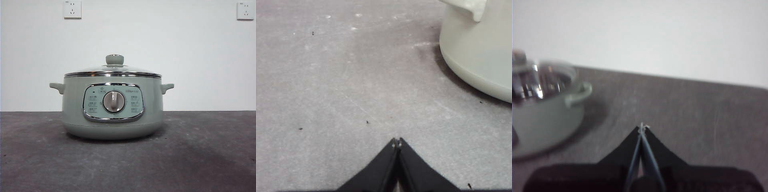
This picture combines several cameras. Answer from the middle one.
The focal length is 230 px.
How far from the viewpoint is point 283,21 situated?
0.490m

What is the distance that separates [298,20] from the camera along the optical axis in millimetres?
495

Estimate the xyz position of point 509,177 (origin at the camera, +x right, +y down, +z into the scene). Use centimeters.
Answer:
(11.6, 7.5, 21.0)

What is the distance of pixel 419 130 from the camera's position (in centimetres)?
25.7

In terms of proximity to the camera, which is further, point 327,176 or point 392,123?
point 392,123

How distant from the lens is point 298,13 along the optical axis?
527 mm

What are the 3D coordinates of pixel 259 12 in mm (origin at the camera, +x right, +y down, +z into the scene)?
(-272, -185, 531)

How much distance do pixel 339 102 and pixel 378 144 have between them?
84 mm

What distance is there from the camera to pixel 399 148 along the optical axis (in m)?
0.114

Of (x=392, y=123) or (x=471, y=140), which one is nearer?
(x=471, y=140)

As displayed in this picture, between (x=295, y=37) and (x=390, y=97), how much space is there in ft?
0.782

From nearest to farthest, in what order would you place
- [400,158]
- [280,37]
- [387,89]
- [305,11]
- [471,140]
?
1. [400,158]
2. [471,140]
3. [387,89]
4. [280,37]
5. [305,11]

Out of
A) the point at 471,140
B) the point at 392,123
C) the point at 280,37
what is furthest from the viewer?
the point at 280,37

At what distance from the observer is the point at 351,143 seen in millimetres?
244

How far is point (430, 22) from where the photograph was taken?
1.609 ft

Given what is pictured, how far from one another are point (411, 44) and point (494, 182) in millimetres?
277

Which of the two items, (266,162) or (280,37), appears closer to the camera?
(266,162)

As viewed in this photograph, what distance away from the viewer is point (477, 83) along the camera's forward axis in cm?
27.9

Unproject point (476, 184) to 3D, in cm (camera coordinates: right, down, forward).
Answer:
(8.3, 8.0, 20.5)

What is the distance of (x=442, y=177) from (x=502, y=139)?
19.1 cm

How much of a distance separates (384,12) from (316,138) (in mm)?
379

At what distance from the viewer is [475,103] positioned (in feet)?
0.945

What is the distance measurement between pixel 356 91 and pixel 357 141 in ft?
0.282
